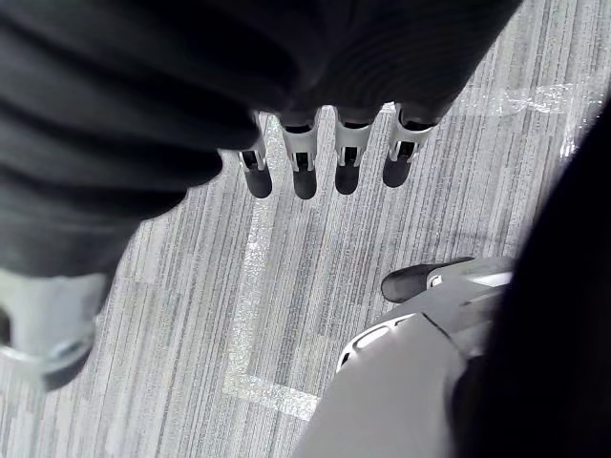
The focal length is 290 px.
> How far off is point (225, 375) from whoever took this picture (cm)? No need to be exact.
Around 67 cm.
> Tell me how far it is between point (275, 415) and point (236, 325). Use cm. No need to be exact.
approx 21 cm
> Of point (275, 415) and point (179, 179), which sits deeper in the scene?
Looks like point (275, 415).
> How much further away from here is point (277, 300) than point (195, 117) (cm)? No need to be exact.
It's 59 cm deeper.
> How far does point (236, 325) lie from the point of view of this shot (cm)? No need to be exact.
67 cm.
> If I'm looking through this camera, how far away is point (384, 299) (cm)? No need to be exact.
58 cm or so.
